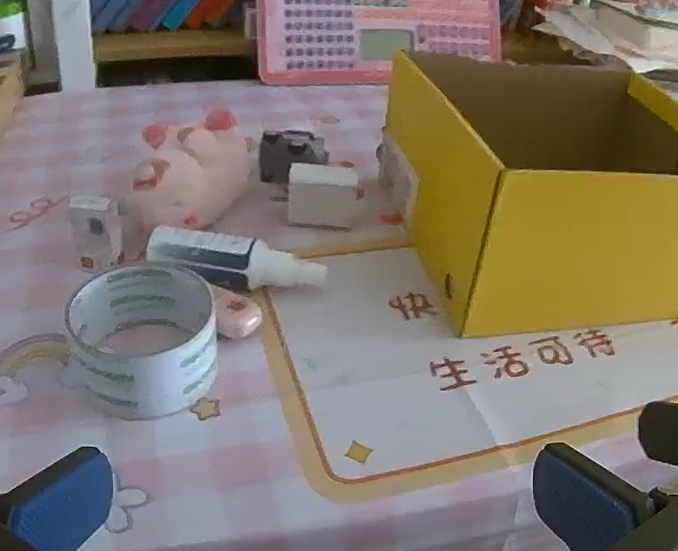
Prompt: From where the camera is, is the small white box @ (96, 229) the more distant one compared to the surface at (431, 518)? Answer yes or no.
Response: yes

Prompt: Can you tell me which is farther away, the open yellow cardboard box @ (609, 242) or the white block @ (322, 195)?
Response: The white block is further.

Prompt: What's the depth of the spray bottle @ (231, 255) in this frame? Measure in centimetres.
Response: The spray bottle @ (231, 255) sits about 41.0 centimetres away.

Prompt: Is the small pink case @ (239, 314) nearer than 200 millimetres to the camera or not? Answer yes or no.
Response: no

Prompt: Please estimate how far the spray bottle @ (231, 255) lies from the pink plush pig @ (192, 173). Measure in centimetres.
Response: Around 7.5 centimetres.

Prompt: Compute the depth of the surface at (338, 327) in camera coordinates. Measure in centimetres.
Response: The camera is 40.7 centimetres from the surface at (338, 327).

